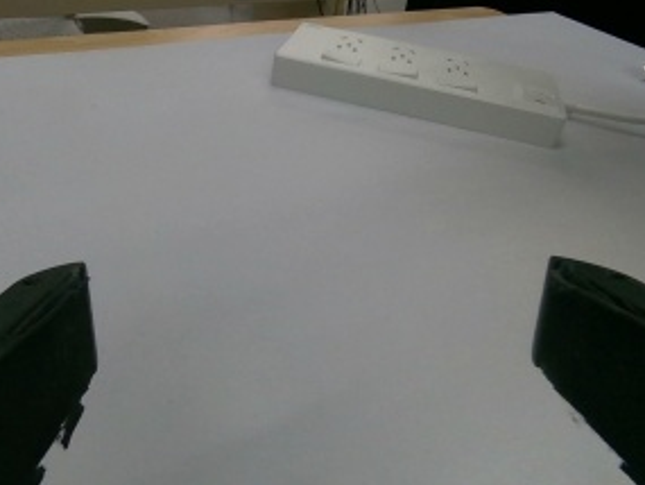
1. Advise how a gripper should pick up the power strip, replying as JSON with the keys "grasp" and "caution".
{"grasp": "close the jaws across the narrow width of the body, near the middle", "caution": "keep clear of the sockets and avoid pulling on the attached cord"}
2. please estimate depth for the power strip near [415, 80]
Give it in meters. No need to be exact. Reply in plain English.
About 0.37 m.
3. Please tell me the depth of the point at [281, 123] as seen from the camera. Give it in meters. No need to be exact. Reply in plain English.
Maybe 0.34 m.
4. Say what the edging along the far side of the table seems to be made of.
Pale wood
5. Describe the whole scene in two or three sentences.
A pale, mostly bare surface fills the view, with a white multi-socket power strip lying near the far side and its cord running off to the right. Two dark gripper fingers reach in from the lower left and lower right, with nothing between them.
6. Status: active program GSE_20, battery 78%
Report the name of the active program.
GSE_20
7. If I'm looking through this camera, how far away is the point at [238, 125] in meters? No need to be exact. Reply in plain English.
It's 0.33 m away.
